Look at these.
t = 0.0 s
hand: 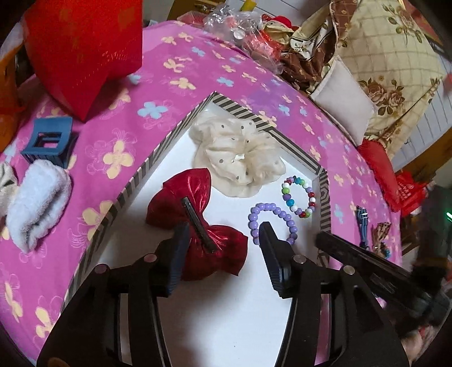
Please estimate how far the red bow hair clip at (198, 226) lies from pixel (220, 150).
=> 3.4 in
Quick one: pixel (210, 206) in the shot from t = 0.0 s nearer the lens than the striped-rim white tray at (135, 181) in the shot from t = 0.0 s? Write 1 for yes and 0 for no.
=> 0
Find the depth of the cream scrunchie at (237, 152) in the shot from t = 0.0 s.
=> 7.5 in
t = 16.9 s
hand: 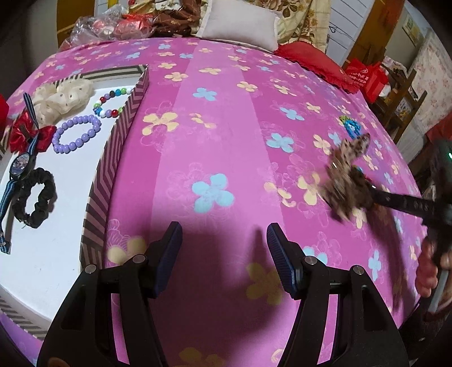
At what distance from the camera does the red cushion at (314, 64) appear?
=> 20.6 in
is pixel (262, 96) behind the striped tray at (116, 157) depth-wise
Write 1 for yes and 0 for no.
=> 1
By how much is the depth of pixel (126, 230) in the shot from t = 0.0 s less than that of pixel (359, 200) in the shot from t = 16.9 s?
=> 1.1 in
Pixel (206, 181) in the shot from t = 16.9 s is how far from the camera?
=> 6.2 in
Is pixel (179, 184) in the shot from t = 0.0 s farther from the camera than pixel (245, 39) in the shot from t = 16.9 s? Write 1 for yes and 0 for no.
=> 0
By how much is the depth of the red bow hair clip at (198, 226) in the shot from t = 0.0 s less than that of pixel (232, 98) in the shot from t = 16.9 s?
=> 3.9 in
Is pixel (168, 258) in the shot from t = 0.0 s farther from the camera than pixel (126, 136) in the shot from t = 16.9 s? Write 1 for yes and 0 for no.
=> 0
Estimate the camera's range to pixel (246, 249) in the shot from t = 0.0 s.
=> 6.4 in
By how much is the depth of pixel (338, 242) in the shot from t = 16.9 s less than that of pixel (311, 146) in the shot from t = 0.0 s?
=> 8.0 in
